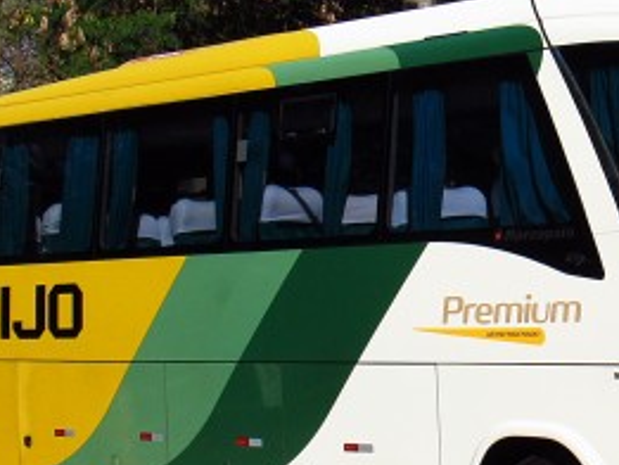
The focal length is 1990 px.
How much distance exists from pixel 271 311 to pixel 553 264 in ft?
8.56

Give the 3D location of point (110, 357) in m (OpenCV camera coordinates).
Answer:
(-1.45, 0.91, 14.78)

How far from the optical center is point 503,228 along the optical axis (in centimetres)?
1151

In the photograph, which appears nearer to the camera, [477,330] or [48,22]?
[477,330]

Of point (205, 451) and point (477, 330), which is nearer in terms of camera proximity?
point (477, 330)

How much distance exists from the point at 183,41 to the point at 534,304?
47.3ft

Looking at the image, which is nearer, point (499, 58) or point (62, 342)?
point (499, 58)

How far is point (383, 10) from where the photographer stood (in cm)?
2482

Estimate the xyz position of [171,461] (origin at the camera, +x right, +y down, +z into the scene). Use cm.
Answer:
(-96, 161, 1413)

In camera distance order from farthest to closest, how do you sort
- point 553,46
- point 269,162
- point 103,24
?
point 103,24, point 269,162, point 553,46

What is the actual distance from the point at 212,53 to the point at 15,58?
2362cm

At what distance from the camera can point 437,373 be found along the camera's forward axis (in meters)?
12.0

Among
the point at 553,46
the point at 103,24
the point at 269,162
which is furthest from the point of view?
the point at 103,24

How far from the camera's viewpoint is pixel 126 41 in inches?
974

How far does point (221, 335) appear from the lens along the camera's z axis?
536 inches

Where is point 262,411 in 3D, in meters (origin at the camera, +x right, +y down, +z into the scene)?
(-0.31, 1.19, 13.31)

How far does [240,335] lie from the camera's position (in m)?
13.5

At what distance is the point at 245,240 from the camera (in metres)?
13.4

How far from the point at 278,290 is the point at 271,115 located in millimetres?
1178

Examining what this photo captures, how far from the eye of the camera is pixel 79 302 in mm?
15093

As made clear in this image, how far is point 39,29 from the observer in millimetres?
27431

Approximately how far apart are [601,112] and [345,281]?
2.36 metres

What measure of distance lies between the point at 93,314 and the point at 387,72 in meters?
3.65
